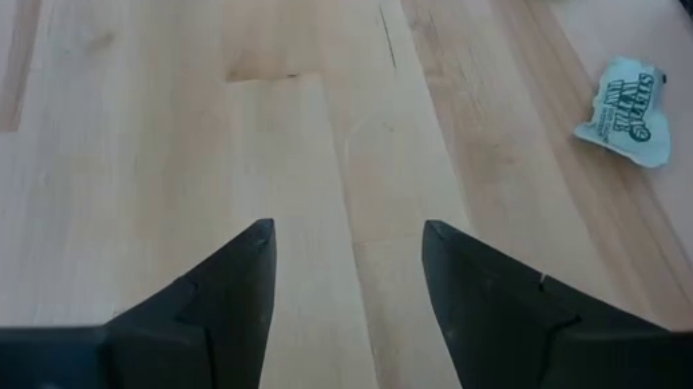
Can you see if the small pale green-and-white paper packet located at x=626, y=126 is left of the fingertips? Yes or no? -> no
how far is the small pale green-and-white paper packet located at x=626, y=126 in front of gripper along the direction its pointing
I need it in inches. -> 3 inches
